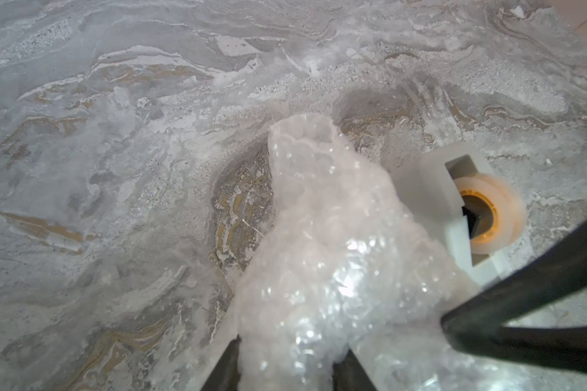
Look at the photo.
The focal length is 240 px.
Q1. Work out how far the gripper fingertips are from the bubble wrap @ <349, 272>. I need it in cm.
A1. 3.7 cm.

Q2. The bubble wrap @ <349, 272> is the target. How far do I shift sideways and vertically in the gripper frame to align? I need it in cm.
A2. 2.3 cm to the right; 2.8 cm up.

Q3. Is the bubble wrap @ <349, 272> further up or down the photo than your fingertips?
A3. Up.

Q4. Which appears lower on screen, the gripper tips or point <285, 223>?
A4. The gripper tips.

